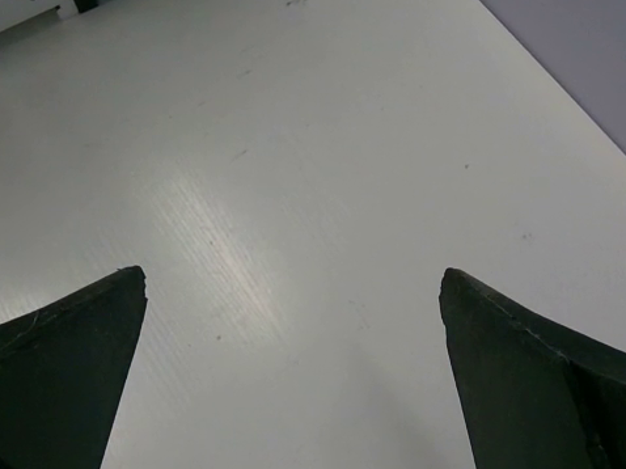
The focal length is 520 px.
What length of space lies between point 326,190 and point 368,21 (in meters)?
0.197

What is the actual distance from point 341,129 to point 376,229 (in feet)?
0.337

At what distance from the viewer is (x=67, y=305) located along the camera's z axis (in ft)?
0.361

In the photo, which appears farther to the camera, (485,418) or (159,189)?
(159,189)

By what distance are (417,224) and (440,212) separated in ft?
0.083

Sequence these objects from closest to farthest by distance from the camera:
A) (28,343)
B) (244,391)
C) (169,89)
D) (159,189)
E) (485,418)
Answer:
(28,343) → (485,418) → (244,391) → (159,189) → (169,89)

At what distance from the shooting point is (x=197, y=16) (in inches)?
19.83

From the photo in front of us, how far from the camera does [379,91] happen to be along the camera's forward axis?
0.494 meters

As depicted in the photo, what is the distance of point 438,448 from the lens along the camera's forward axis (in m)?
0.394

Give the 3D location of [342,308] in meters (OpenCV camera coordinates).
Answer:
(0.024, 0.060, 0.422)

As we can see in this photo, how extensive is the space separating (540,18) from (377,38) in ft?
0.523

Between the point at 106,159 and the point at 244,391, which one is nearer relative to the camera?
the point at 244,391

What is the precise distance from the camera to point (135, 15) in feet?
1.632

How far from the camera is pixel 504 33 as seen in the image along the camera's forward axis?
533 mm

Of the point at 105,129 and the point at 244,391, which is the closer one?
the point at 244,391

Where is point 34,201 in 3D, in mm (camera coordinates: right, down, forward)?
(-234, -28, 427)

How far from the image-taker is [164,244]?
42.5 cm

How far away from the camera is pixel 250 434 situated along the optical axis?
0.385 metres

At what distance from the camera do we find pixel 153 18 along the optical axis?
1.633 feet

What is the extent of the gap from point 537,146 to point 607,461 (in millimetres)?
472

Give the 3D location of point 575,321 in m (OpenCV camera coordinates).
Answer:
(0.222, 0.073, 0.437)

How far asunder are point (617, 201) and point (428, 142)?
18.5 centimetres

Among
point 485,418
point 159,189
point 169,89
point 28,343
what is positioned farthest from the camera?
point 169,89
